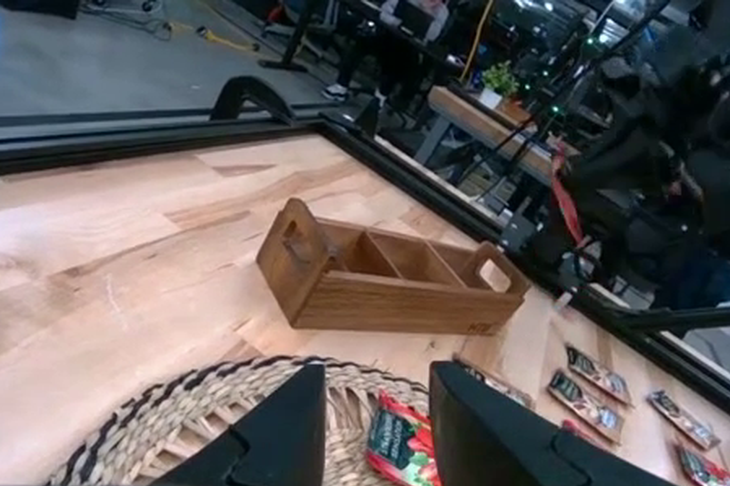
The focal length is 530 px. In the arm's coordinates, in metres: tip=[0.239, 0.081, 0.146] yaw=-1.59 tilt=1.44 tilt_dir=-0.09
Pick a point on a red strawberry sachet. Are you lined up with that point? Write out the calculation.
Red strawberry sachet: at (400, 452)
Where the gripper would land if lowered vertically: below the image
Offset right in the image ≈ 0.098 m
Offset up in the image ≈ 0.141 m
Image right, in the arm's axes = (cos(yaw), sin(yaw)) = (cos(-1.59), sin(-1.59)) = (-0.019, -1.000)
Image up, in the arm's axes = (-sin(yaw), cos(yaw)) = (1.000, -0.019)
Move = offset right × image right + offset up × image up = 0.098 × (-0.019, -1.000) + 0.141 × (1.000, -0.019) = (0.139, -0.101) m
Target = tip + move = (0.239, 0.081) + (0.139, -0.101) = (0.378, -0.020) m
Length of the move = √(0.139² + (-0.101)²) = 0.172 m
Lined up (within 0.02 m)? 0.172 ≥ 0.02, so no
